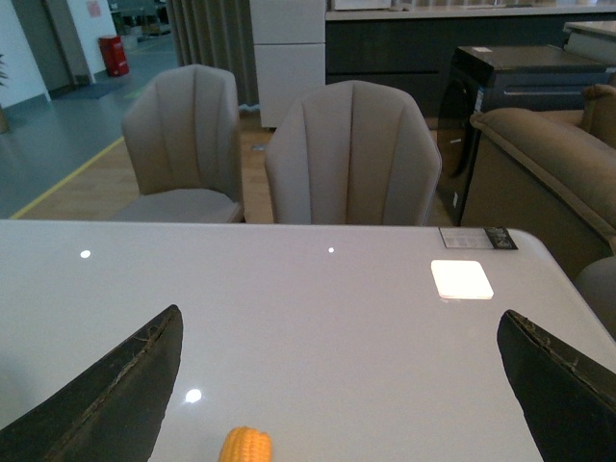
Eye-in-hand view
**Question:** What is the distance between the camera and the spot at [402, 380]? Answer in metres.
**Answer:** Approximately 0.494 m

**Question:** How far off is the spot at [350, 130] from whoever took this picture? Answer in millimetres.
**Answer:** Approximately 1003 mm

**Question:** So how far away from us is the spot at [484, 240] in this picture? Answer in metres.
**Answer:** Approximately 0.777 m

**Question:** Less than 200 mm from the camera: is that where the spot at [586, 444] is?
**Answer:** Yes

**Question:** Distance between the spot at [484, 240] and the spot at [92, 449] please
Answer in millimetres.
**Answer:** Approximately 814 mm

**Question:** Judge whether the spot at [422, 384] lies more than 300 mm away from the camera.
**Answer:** Yes

